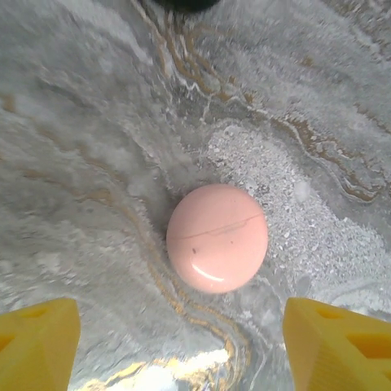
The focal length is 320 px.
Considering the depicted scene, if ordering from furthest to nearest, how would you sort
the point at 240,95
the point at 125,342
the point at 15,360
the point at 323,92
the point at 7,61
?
the point at 323,92, the point at 240,95, the point at 125,342, the point at 7,61, the point at 15,360

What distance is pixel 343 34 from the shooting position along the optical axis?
0.677ft

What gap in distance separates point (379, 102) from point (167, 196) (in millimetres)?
165

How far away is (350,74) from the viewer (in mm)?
209

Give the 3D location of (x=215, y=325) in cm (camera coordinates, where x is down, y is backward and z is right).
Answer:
(6.6, -16.4, 1.0)

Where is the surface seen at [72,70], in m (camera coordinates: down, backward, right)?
(-0.053, -0.131, -0.052)

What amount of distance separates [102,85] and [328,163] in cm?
13.9

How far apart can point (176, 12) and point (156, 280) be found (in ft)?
0.42

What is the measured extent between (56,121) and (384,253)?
21.9 cm

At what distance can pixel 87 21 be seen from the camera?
13.4 centimetres

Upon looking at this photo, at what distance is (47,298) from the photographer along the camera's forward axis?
12.7cm

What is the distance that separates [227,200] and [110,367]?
0.09 metres

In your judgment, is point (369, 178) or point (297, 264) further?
point (369, 178)

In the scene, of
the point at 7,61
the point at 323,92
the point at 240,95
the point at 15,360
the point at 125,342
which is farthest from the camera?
the point at 323,92

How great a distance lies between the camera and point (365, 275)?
0.21m

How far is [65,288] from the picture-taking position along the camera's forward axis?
0.13 m

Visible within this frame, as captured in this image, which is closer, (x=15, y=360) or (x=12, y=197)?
(x=15, y=360)

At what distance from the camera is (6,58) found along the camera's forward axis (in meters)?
0.12

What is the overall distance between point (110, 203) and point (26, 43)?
2.90 inches

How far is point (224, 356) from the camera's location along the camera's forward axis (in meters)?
0.17

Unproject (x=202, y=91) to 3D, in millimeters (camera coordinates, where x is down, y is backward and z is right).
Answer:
(-52, -160, 3)

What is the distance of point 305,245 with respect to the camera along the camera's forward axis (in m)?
0.19

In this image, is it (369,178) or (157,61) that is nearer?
(157,61)
